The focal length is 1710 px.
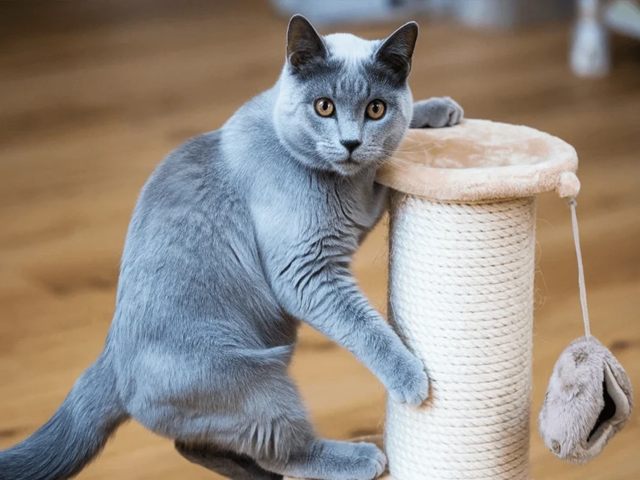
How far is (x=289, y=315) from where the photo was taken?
246cm

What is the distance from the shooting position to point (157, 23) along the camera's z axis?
7747 mm

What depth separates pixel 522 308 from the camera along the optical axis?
7.82ft

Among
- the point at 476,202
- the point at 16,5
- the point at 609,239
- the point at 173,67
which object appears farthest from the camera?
the point at 16,5

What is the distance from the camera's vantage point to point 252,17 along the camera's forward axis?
7863mm

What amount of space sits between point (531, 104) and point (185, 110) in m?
1.18

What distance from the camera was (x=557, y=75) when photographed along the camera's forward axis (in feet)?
20.5

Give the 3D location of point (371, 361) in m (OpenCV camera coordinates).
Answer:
(0.07, 0.16, 2.27)

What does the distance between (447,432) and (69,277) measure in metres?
1.94

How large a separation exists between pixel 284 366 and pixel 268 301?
0.10 metres

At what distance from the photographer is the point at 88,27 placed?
763 centimetres

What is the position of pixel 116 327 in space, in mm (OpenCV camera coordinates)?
(-281, 121, 2370)

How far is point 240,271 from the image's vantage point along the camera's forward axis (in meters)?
2.33

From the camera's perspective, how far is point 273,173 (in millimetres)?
2333

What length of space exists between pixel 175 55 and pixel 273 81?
83cm

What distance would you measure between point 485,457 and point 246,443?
1.12ft

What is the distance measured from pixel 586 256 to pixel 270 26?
3641 millimetres

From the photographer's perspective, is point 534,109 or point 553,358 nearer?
point 553,358

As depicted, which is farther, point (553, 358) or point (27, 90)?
point (27, 90)

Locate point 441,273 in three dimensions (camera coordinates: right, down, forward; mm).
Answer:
(165, 46, 2320)

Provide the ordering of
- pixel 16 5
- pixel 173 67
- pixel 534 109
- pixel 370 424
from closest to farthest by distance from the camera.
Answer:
1. pixel 370 424
2. pixel 534 109
3. pixel 173 67
4. pixel 16 5

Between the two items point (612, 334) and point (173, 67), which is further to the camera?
point (173, 67)

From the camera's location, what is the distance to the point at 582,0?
6.16 m
